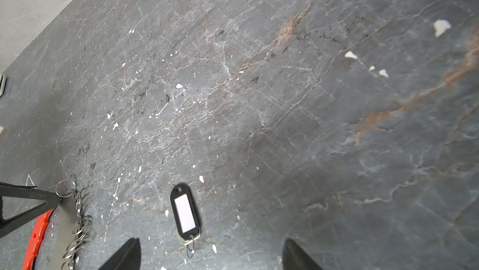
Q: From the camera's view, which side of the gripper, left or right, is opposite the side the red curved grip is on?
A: Right.
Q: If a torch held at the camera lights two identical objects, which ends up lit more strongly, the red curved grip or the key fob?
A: The key fob.
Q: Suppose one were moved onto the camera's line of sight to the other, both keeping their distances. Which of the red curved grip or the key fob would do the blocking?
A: The key fob.
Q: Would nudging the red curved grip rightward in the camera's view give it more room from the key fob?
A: No.
